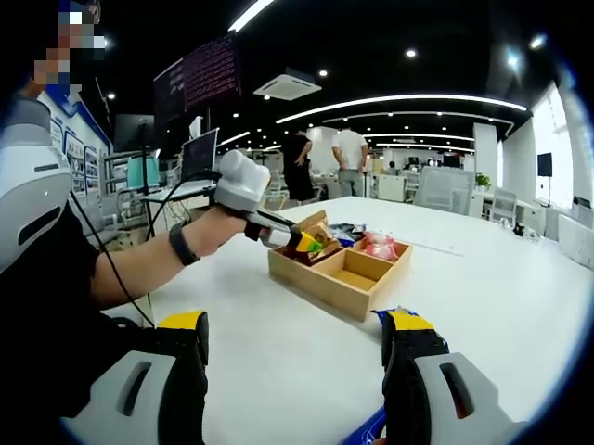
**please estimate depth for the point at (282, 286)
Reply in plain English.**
0.326 metres or so.

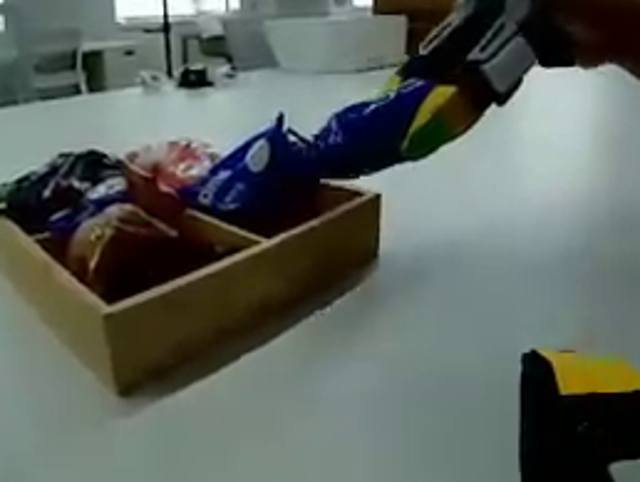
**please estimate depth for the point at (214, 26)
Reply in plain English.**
3.134 metres or so.

